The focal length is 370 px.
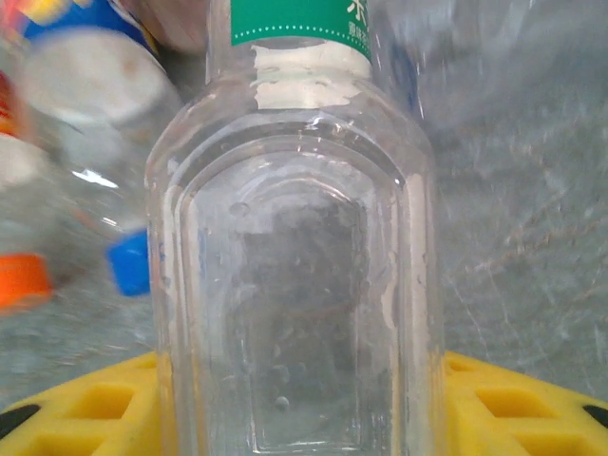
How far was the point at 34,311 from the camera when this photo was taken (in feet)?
0.592

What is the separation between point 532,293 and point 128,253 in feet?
0.526

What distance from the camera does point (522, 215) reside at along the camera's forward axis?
15.9 centimetres

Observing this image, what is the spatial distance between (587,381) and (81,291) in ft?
0.736

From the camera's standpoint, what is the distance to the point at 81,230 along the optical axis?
0.185m

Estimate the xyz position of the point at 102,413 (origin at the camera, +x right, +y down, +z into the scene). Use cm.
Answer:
(-4.0, 3.6, 7.1)

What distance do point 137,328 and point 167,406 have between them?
11.8cm

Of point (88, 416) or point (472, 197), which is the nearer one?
point (88, 416)

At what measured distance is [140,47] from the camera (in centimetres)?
15.4

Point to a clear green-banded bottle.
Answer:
(294, 285)

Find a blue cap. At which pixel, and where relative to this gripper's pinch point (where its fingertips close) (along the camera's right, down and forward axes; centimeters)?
[128, 263], offset (-6.6, -2.1, 4.1)

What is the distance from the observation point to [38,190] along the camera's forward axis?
0.193 m

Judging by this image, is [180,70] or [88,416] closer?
[88,416]

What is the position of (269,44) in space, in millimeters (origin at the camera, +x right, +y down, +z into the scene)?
(-8, -38, 77)

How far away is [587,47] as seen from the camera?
16.9 cm

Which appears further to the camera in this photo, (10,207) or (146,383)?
(10,207)

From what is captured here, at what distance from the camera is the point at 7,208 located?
194 millimetres

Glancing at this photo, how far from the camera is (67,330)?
176mm

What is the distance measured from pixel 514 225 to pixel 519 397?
0.105 m
